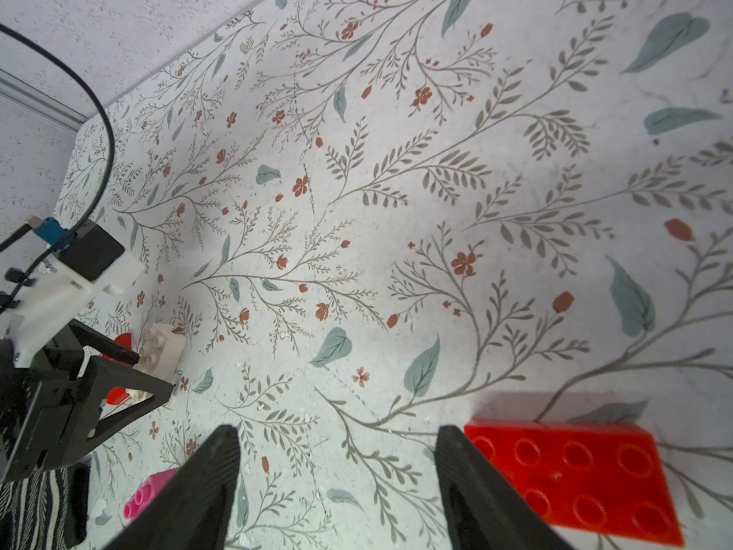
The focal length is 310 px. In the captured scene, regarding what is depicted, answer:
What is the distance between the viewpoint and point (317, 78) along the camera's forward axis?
26.7 centimetres

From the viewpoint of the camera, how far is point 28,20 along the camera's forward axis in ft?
1.350

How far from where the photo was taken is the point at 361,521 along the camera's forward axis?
17.5 centimetres

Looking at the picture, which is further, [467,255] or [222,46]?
[222,46]

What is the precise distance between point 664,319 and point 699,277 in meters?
0.020

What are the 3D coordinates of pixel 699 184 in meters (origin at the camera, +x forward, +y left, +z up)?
(0.143, -0.139, 0.035)

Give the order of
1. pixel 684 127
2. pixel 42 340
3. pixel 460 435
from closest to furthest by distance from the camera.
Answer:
pixel 460 435 < pixel 684 127 < pixel 42 340

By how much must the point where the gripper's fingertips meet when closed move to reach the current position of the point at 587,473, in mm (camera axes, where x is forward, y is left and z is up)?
(27, -89, -18)

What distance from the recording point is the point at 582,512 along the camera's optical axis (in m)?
0.121

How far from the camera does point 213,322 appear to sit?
26.3 cm

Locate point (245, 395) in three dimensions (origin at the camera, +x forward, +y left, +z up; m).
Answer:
(0.230, 0.094, -0.087)

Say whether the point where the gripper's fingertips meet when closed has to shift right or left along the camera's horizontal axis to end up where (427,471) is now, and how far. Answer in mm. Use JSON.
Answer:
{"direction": "right", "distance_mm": 40}

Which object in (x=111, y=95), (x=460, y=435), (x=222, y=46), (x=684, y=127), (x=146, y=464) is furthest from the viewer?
(x=111, y=95)

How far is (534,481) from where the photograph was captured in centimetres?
12.8

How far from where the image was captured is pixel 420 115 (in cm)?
21.2

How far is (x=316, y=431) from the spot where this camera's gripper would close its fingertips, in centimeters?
11.4

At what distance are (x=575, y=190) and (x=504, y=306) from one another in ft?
0.208

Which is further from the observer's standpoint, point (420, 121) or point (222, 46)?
point (222, 46)

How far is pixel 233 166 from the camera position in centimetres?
29.8

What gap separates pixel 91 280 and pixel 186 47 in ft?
1.362

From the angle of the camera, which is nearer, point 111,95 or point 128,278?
point 128,278

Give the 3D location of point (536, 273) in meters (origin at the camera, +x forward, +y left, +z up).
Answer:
(0.162, -0.083, 0.001)

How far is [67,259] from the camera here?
0.609ft

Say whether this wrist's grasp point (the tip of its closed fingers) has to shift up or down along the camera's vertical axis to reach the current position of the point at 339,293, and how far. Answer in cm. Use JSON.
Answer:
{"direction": "up", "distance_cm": 3.7}

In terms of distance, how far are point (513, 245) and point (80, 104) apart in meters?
0.847

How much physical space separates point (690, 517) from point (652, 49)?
18.8cm

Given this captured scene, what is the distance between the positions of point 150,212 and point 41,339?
220mm
